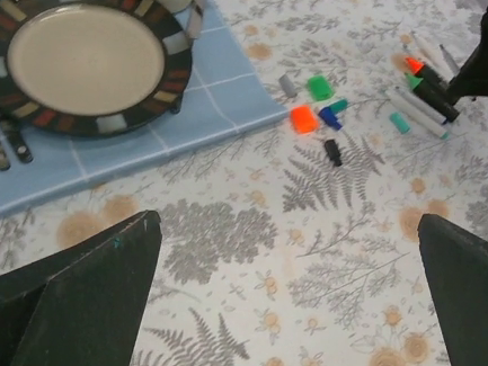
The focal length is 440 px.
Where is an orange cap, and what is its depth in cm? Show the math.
Position in the image: (303, 117)
Edge pixels: (298, 106), (309, 132)
Size in the image = sqrt((309 - 298)**2 + (132 - 106)**2) = 28 px
Physical size ~ 3.5 cm
Distance = focal length * physical size / size in the image = 440 * 3.5 / 28 = 55.0 cm
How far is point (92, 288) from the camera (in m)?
0.100
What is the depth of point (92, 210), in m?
0.426
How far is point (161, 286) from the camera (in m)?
0.411
